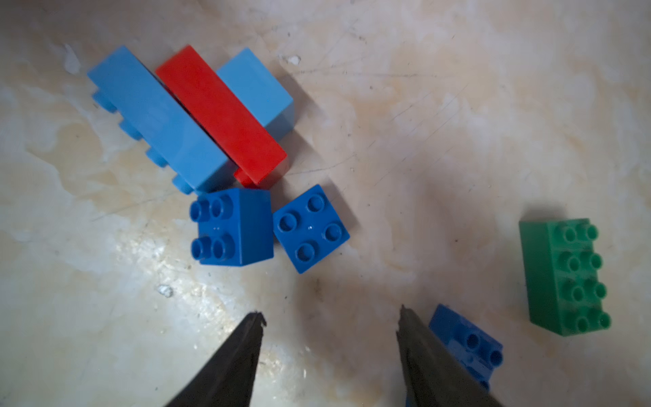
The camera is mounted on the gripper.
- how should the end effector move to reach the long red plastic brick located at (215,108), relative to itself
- Looks like 5.2 centimeters left, 7.7 centimeters up and 4.7 centimeters forward.
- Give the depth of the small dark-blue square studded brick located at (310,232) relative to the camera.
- Approximately 11.6 centimeters.
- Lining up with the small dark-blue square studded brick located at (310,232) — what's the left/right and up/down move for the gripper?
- Adjust 0.9 centimeters left and 2.3 centimeters up.
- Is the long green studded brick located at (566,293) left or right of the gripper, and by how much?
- 14.0 centimeters right, roughly.
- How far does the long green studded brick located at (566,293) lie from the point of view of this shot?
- About 13.4 centimeters from the camera.
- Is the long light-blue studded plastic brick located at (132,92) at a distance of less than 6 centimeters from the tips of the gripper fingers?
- No
